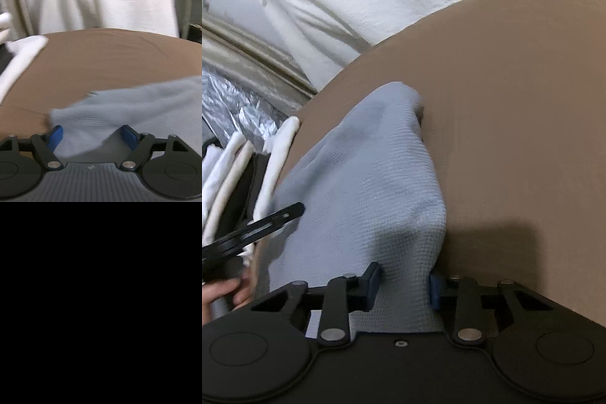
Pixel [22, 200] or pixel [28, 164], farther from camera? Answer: pixel [28, 164]
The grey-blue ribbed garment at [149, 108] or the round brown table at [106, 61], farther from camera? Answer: the round brown table
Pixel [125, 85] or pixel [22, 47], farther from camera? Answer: pixel [22, 47]
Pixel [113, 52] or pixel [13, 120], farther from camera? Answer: pixel [113, 52]
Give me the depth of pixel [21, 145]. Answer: roughly 8.0 cm
